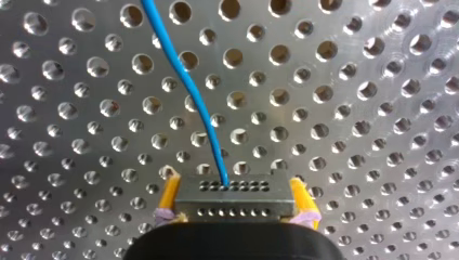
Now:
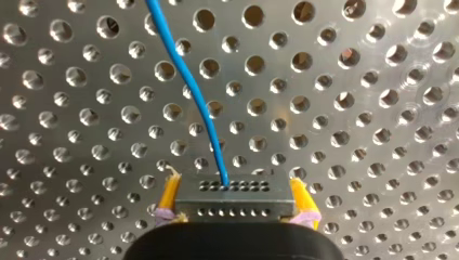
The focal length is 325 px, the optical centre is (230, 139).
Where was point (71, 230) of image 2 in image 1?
[55, 224]
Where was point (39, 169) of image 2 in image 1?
[19, 163]
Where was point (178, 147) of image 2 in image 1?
[159, 141]
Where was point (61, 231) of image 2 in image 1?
[45, 225]
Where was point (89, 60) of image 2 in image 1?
[65, 53]
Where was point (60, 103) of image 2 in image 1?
[37, 97]
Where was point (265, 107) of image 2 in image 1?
[246, 100]
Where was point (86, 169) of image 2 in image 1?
[67, 163]
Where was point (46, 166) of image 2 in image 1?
[26, 160]
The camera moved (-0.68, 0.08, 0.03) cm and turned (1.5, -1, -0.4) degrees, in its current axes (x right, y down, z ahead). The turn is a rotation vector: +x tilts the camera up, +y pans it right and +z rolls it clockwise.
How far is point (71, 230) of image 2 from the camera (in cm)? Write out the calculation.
Match in image 1: (55, 224)
Lens distortion: small
With the camera's turn undone = (55, 224) rotated by (-1.5, 1, 0.4) degrees = (60, 231)
Shift in x = 60 − 71 = -11 px
Pixels from centre = 60 − 230 = -170 px
Depth = (focal length × move right − pixels from centre × move ahead) / shift = (325 × (-0.68) − (-170) × 0.03) / (-11) = (-221 − (-5.1)) / (-11) = -215.9 / (-11) = 19.6 cm
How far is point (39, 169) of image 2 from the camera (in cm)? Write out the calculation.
Match in image 1: (19, 163)
Lens distortion: small
With the camera's turn undone = (19, 163) rotated by (-1.5, 1, 0.4) degrees = (26, 170)
Shift in x = 26 − 39 = -13 px
Pixels from centre = 26 − 230 = -204 px
Depth = (focal length × move right − pixels from centre × move ahead) / shift = (325 × (-0.68) − (-204) × 0.03) / (-13) = (-221 − (-6.12)) / (-13) = -214.88 / (-13) = 16.5 cm
